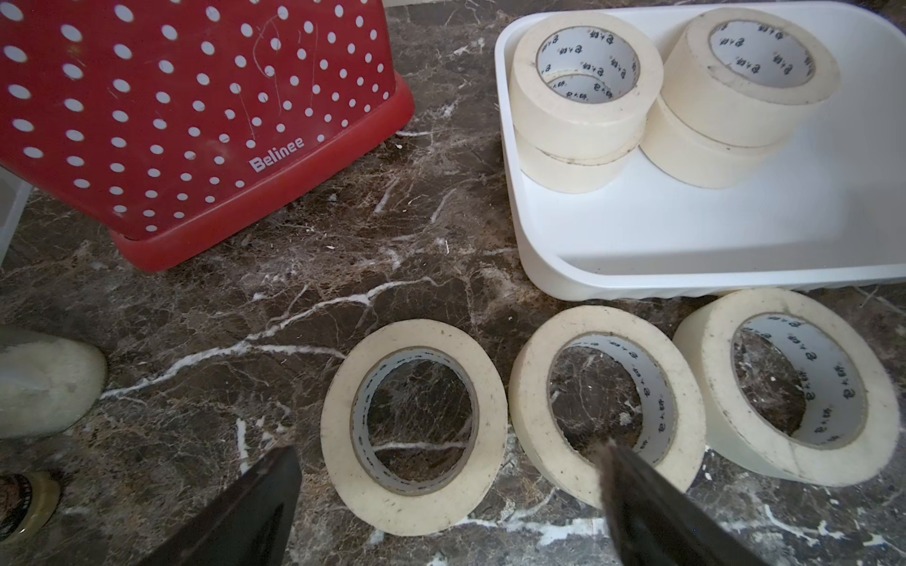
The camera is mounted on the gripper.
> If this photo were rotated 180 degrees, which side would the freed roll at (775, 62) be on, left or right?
left
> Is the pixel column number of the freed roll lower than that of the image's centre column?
no
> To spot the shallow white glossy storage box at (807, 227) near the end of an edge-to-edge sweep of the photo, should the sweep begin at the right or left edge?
left
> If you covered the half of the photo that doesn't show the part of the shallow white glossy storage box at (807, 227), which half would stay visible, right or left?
right
